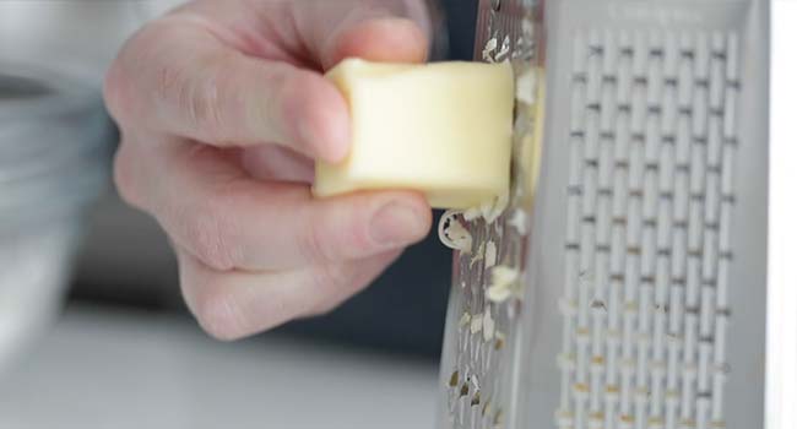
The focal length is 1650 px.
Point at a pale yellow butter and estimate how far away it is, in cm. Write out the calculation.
Pixel: (426, 130)
Edge pixels: (318, 164), (511, 128)
Span in the image = sqrt((511 - 318)^2 + (164 - 128)^2) = 196 px
True span ≈ 5.0 cm
Depth = focal length * true span / span in the image = 1650 * 5.0 / 196 = 42.1 cm
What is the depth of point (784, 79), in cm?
39.2
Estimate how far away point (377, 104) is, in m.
0.417
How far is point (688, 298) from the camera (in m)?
0.396
